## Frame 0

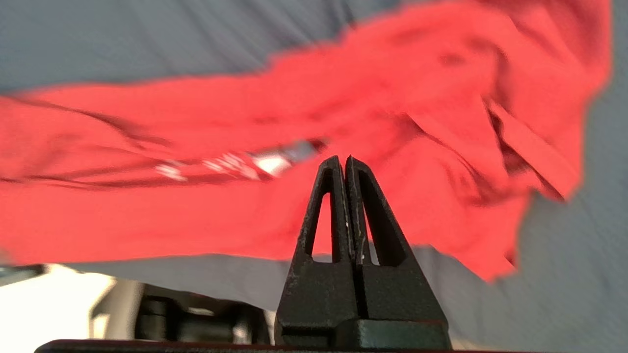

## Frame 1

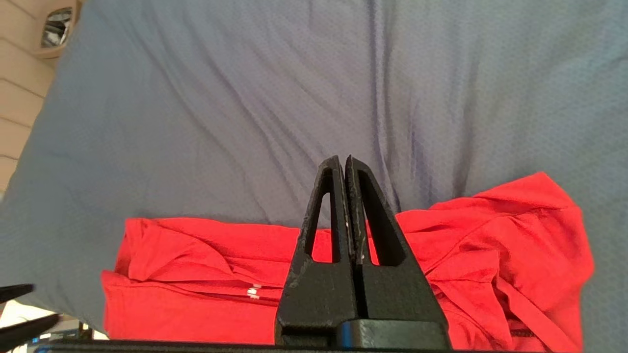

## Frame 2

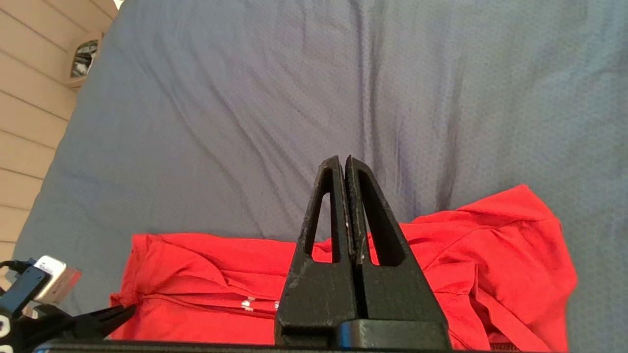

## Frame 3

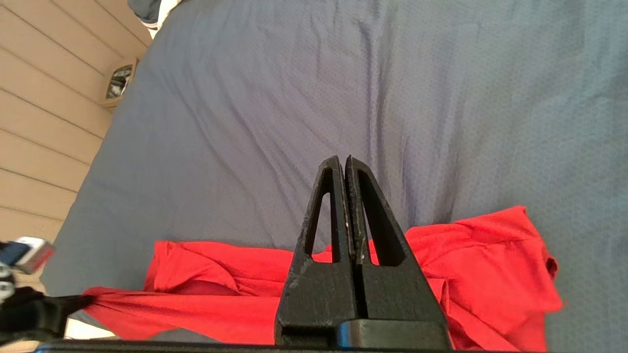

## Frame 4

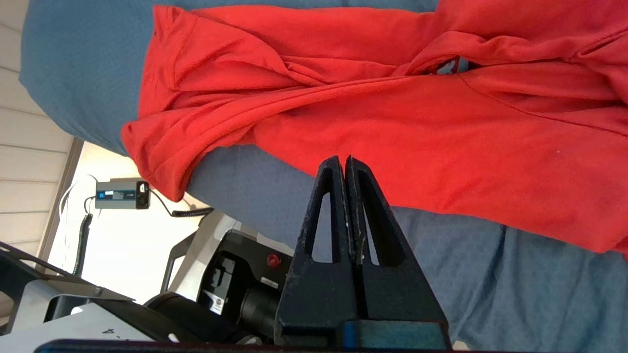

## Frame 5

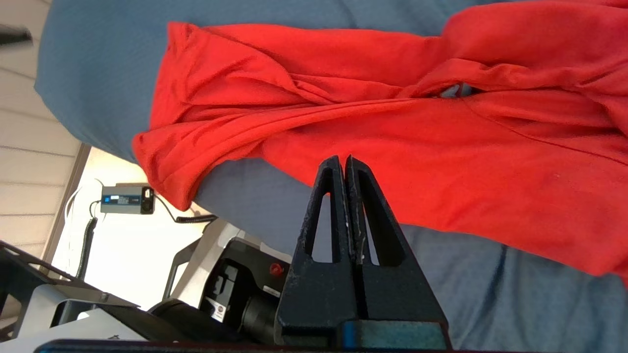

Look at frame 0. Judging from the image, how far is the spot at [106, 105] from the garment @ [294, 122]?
approx. 0.189 m

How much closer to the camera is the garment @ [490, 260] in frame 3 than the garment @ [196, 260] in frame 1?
0.075 m

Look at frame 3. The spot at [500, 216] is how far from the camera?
approx. 0.370 m

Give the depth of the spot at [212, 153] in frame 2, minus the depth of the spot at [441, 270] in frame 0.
0.237 m

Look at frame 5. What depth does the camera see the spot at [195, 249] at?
approx. 0.776 m

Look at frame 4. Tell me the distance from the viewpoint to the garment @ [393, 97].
approx. 0.241 m

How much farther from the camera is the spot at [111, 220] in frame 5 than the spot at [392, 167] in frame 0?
1.075 m

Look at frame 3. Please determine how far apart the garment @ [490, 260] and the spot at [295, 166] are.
approx. 0.298 m

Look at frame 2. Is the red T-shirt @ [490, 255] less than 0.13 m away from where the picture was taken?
no

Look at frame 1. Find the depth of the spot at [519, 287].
approx. 0.312 m

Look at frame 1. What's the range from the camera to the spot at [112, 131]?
approx. 0.521 m

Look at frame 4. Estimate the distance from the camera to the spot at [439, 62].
approx. 0.212 m

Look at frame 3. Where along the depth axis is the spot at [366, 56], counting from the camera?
approx. 0.549 m

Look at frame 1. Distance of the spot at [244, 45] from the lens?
approx. 0.512 m

